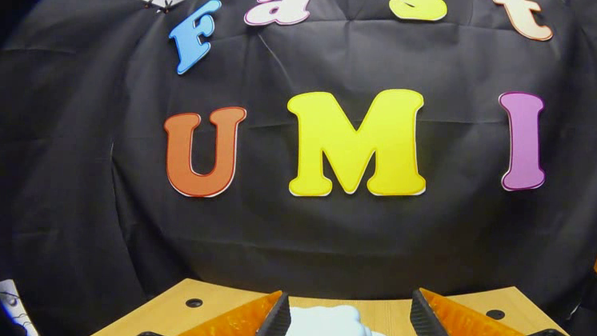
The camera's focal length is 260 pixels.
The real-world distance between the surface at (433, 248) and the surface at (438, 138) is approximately 12.1 inches.
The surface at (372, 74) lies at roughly 22.8 inches from the camera.
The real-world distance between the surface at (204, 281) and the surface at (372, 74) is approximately 33.6 inches.
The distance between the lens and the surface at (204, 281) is 28.3 inches.
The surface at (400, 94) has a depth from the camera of 21.9 inches.
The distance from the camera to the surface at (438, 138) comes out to 20.8 inches.
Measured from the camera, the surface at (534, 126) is 17.4 inches away.
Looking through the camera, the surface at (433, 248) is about 20.7 inches away.
